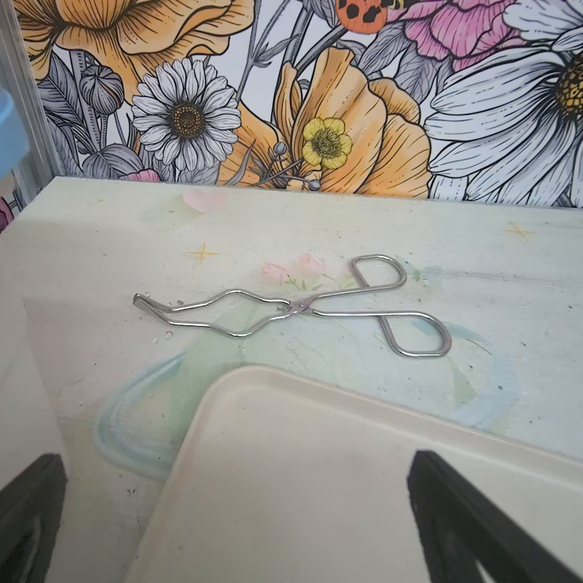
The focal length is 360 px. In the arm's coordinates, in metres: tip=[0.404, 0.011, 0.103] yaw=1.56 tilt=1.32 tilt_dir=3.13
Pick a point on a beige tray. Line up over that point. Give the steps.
Beige tray: pixel (281, 518)
Where the gripper would land: (236, 569)
Gap right in the image ≈ 0.023 m
Gap up in the image ≈ 0.019 m
Image right, in the arm's axes = (cos(yaw), sin(yaw)) = (cos(1.56), sin(1.56)) = (0.011, 1.000)
Image up, in the arm's axes = (-sin(yaw), cos(yaw)) = (-1.000, 0.011)
Move = gap right × image right + gap up × image up = 0.023 × (0.011, 1.000) + 0.019 × (-1.000, 0.011) = (-0.019, 0.023) m
Goal = tip + move = (0.404, 0.011) + (-0.019, 0.023) = (0.385, 0.034) m
Length of the move = √((-0.019)² + 0.023²) = 0.030 m
Lined up to begin with (within 0.02 m)? 0.030 ≥ 0.02, so no
